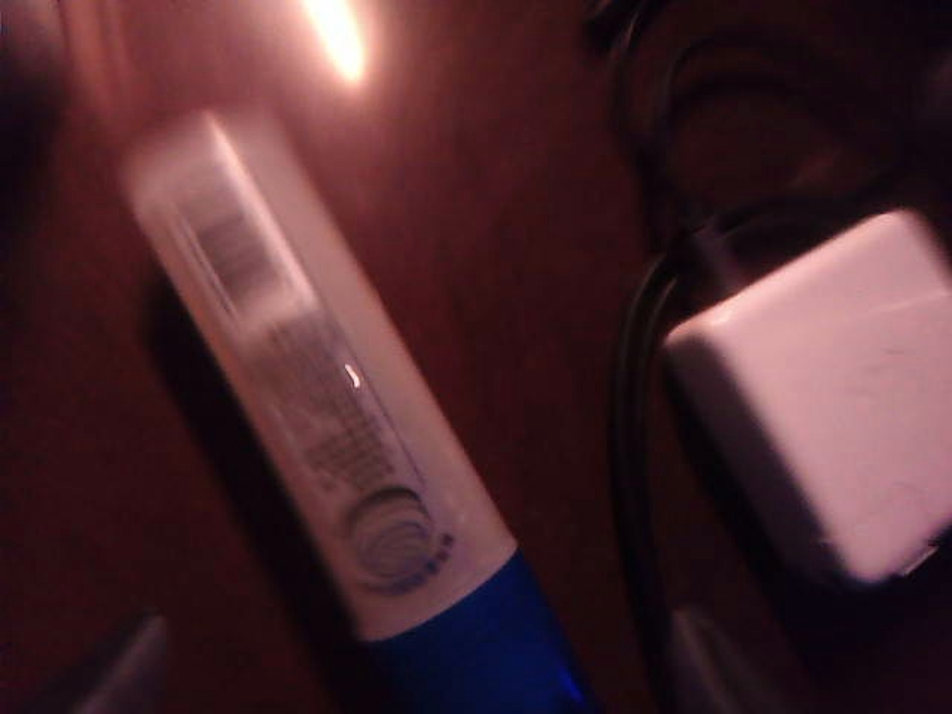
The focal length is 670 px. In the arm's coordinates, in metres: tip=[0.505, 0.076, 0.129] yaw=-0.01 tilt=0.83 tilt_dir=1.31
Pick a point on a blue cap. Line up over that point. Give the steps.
Blue cap: pixel (476, 641)
Spot straight below the gripper: (386, 591)
Error right in the picture ≈ 0.018 m
Error up in the picture ≈ -0.009 m
Picture right, in the arm's axes = (cos(yaw), sin(yaw)) = (cos(-0.01), sin(-0.01)) = (1.000, -0.010)
Picture up, in the arm's axes = (-sin(yaw), cos(yaw)) = (0.010, 1.000)
Move = error right × picture right + error up × picture up = 0.018 × (1.000, -0.010) + (-0.009) × (0.010, 1.000) = (0.018, -0.009) m
Target = tip + move = (0.505, 0.076) + (0.018, -0.009) = (0.523, 0.067) m
Length of the move = √(0.018² + (-0.009)²) = 0.02012 m
Lined up to begin with (within 0.02 m)? 0.02012 ≥ 0.02, so no
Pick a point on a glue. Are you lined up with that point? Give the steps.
Glue: pixel (314, 403)
Spot straight below the gripper: (386, 591)
Error right in the picture ≈ -0.017 m
Error up in the picture ≈ 0.036 m
Picture right, in the arm's axes = (cos(yaw), sin(yaw)) = (cos(-0.01), sin(-0.01)) = (1.000, -0.010)
Picture up, in the arm's axes = (-sin(yaw), cos(yaw)) = (0.010, 1.000)
Move = error right × picture right + error up × picture up = -0.017 × (1.000, -0.010) + 0.036 × (0.010, 1.000) = (-0.017, 0.036) m
Target = tip + move = (0.505, 0.076) + (-0.017, 0.036) = (0.488, 0.112) m
Length of the move = √((-0.017)² + 0.036²) = 0.040 m
Lined up (within 0.02 m)? 0.040 ≥ 0.02, so no
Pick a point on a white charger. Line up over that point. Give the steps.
White charger: pixel (818, 387)
Spot straight below the gripper: (386, 591)
Error right in the picture ≈ 0.108 m
Error up in the picture ≈ 0.050 m
Picture right, in the arm's axes = (cos(yaw), sin(yaw)) = (cos(-0.01), sin(-0.01)) = (1.000, -0.010)
Picture up, in the arm's axes = (-sin(yaw), cos(yaw)) = (0.010, 1.000)
Move = error right × picture right + error up × picture up = 0.108 × (1.000, -0.010) + 0.050 × (0.010, 1.000) = (0.108, 0.049) m
Target = tip + move = (0.505, 0.076) + (0.108, 0.049) = (0.613, 0.125) m
Length of the move = √(0.108² + 0.049²) = 0.119 m
Lined up to begin with (within 0.02 m)? 0.119 ≥ 0.02, so no
